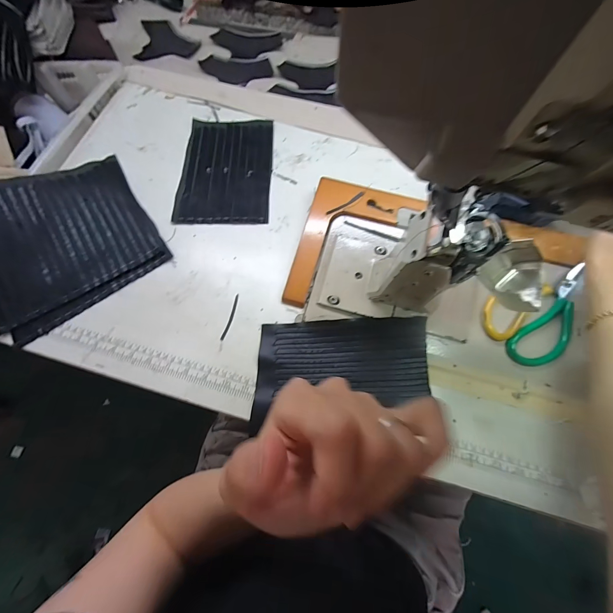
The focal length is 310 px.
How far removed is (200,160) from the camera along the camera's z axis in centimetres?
49.8

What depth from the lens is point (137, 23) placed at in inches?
29.40

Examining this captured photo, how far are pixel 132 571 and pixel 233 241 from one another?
36.9 cm

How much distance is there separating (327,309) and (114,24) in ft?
2.968

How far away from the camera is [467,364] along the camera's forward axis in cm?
38.9

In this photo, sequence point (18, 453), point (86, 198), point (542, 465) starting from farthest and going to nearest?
point (18, 453), point (86, 198), point (542, 465)

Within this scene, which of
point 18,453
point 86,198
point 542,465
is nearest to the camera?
point 542,465

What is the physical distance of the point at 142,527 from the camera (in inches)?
10.23

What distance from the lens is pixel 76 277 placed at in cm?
42.2

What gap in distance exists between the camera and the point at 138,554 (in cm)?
23.6

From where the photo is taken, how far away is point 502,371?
38.3 cm

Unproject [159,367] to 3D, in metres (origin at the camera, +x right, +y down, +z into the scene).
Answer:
(-0.186, 0.078, 0.387)

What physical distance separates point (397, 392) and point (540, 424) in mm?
169

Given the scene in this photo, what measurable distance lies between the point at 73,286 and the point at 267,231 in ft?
0.908

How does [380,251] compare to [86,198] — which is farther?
[86,198]

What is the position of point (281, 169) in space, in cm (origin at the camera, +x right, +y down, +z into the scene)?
(-4.1, -22.3, 49.6)

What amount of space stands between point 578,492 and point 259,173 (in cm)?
58.5

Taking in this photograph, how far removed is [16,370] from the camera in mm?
1062

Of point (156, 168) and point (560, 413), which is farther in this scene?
point (156, 168)

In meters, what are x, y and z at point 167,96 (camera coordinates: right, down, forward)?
(-0.248, -0.375, 0.545)

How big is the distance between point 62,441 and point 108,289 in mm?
1067

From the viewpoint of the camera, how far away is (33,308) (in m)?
0.406
